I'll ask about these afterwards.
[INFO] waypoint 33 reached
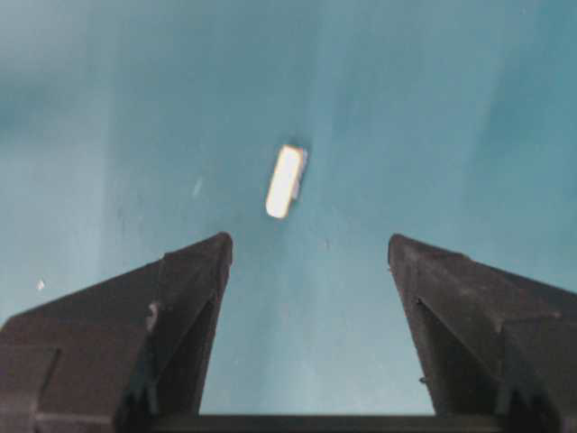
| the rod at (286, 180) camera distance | 208 millimeters |
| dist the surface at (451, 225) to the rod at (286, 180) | 67 millimeters |
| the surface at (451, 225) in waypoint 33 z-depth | 224 millimeters |
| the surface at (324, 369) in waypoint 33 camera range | 233 millimeters |
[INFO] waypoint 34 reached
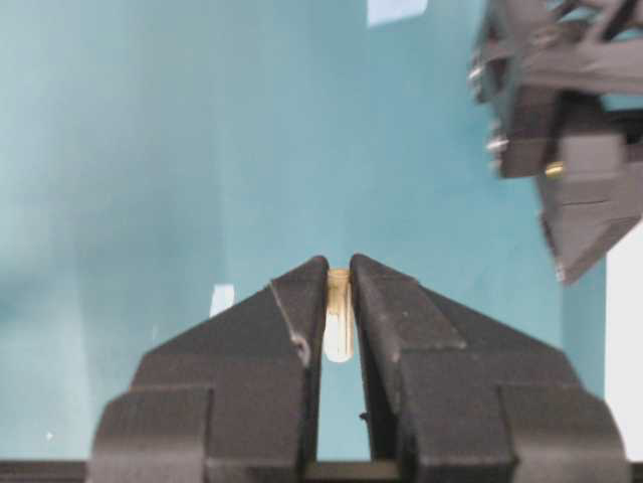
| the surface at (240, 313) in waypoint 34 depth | 111 millimeters |
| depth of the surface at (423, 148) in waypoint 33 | 216 millimeters |
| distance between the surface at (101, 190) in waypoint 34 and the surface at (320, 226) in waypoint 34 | 97 millimeters |
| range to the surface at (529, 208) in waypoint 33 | 225 millimeters |
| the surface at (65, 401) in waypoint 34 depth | 292 millimeters |
